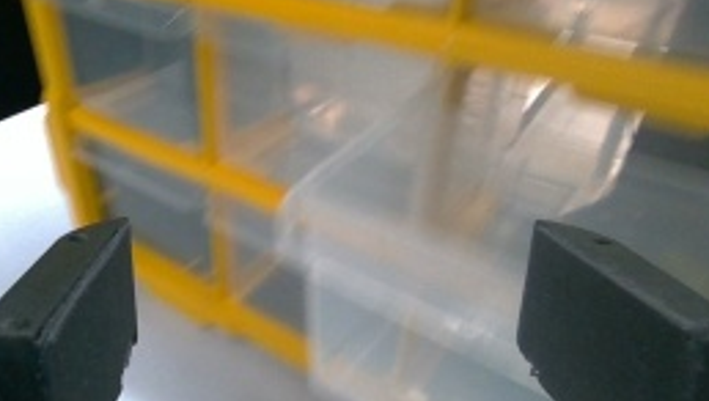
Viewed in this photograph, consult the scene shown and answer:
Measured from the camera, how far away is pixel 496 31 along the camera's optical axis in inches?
7.91

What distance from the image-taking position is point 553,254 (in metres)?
0.099

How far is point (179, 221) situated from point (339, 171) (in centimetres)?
22.3

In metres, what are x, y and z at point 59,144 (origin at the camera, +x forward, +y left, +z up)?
(0.367, 0.191, 0.037)

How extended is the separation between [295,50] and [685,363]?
0.199 metres

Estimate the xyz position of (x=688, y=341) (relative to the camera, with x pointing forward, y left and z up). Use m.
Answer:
(0.075, -0.039, -0.017)

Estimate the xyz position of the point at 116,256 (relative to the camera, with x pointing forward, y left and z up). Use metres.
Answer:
(0.089, 0.037, -0.009)

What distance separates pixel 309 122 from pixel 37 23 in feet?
0.619

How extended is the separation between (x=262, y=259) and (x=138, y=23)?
0.138 meters

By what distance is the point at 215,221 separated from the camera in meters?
0.317

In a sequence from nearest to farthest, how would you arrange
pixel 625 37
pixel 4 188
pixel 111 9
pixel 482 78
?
pixel 625 37 < pixel 482 78 < pixel 111 9 < pixel 4 188

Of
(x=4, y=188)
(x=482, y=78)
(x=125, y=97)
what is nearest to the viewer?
(x=482, y=78)

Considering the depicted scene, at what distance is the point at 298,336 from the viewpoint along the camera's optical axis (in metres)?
0.339

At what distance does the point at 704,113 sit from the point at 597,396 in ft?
0.383

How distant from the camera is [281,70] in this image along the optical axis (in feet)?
0.848

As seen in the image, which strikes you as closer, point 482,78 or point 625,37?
point 625,37

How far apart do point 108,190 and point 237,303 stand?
0.407ft

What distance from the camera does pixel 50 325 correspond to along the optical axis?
6.7 centimetres

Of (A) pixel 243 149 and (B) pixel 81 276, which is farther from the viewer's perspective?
(A) pixel 243 149

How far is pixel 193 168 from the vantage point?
310mm

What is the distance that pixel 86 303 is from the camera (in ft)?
0.251

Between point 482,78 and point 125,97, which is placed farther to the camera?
point 125,97

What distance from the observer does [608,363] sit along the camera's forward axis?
8.8 centimetres
